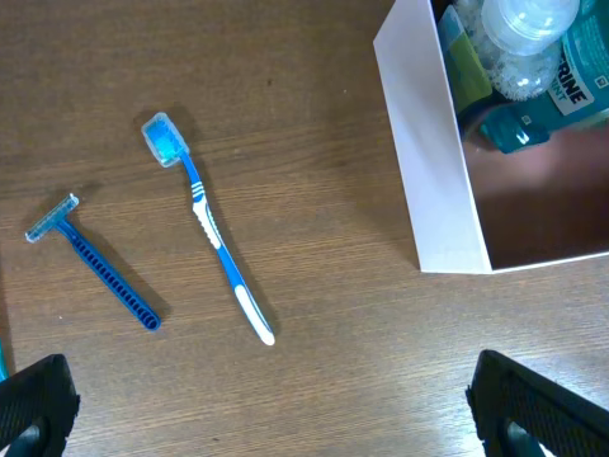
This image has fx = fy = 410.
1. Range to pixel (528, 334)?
Around 331 mm.
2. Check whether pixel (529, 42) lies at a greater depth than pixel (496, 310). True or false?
False.
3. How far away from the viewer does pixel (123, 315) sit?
Around 294 mm.
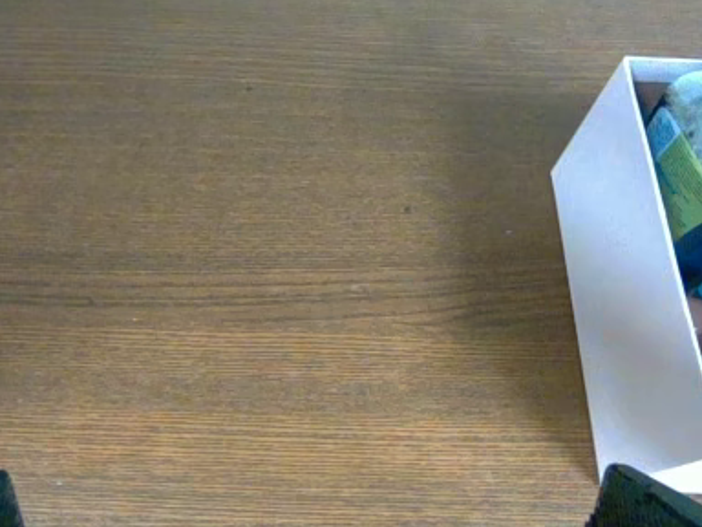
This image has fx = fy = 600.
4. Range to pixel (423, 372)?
Around 312 mm.
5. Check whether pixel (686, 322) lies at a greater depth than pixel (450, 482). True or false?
False.
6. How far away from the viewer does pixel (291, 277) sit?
Around 333 mm.
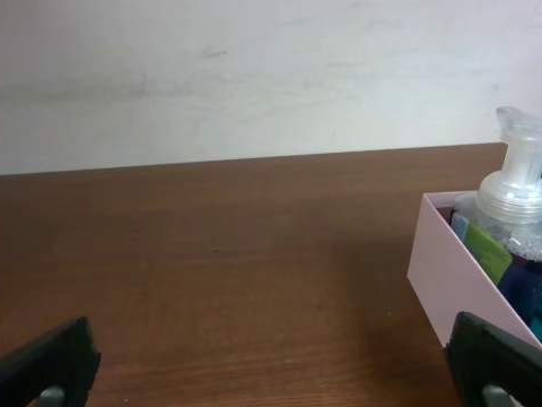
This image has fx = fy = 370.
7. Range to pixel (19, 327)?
Around 325 mm.
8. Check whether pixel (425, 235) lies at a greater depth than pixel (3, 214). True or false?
False.
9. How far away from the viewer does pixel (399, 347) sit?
Around 288 mm.
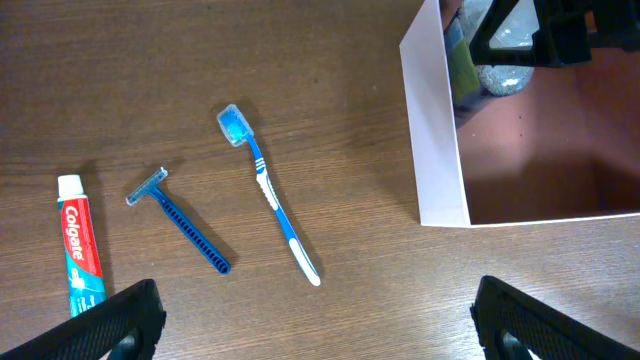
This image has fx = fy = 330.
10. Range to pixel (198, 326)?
Around 297 mm.
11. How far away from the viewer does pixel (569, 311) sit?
Around 317 mm.
